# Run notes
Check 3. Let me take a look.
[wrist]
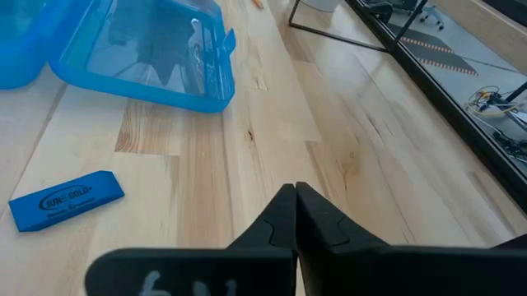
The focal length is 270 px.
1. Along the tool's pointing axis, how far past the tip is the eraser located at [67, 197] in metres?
0.033 meters
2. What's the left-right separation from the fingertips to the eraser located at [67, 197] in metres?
left by 0.122 meters
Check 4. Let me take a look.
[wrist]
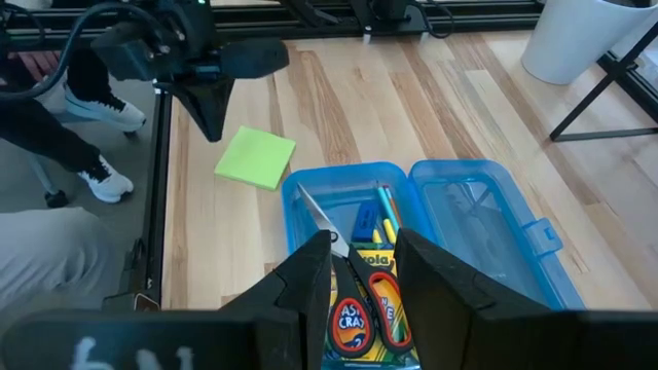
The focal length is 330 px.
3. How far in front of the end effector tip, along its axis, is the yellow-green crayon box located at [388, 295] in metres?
0.144 meters
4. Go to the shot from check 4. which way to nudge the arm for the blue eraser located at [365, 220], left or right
right
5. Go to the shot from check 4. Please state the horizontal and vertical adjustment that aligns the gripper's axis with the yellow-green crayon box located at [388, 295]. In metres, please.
right by 0.040 meters, down by 0.137 meters
